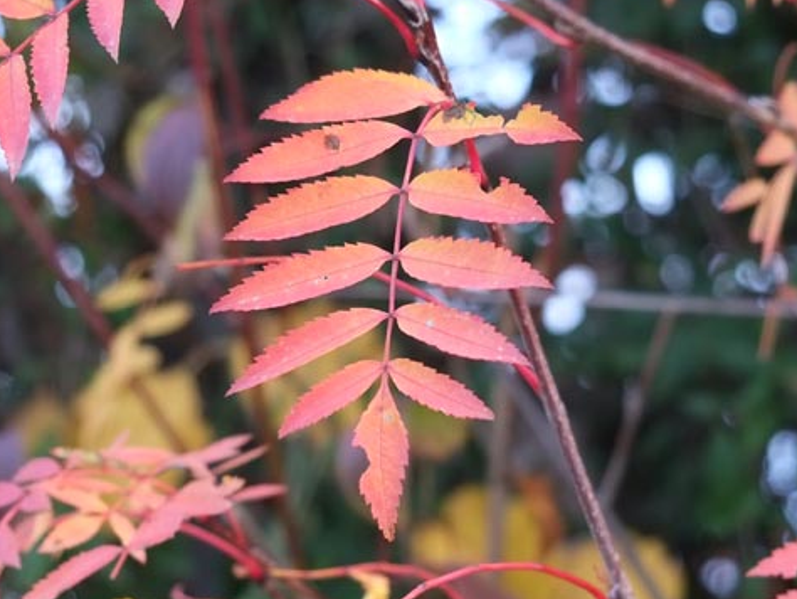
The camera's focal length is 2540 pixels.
From pixel (7, 127), how far is the orange-red leaflet at (355, 96)? 8.8 centimetres
Depth reading at the orange-red leaflet at (355, 96)? 58.1 centimetres
From the camera, how far is pixel (7, 127)? 60.8 centimetres
